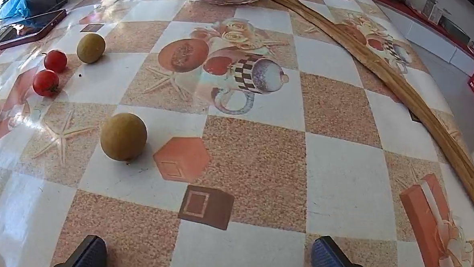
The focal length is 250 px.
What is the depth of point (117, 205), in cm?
12.4
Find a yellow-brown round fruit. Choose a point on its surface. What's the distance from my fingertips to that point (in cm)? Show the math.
Where the fingertips would meet: at (210, 234), depth: about 12.9 cm
Yellow-brown round fruit: at (123, 135), depth: about 12.4 cm
Forward = object depth - fingertip depth = 12.4 - 12.9 = -0.5 cm
Right of the fingertips: about -4.5 cm
Down from the fingertips: about -5.2 cm
Distance = sqrt(forward^2 + right^2 + down^2) = sqrt((-0.5)^2 + (-4.5)^2 + (-5.2)^2) = 6.9 cm
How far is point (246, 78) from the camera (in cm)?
17.6
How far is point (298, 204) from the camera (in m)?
0.125
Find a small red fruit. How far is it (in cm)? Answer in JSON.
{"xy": [45, 82], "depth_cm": 16.0}
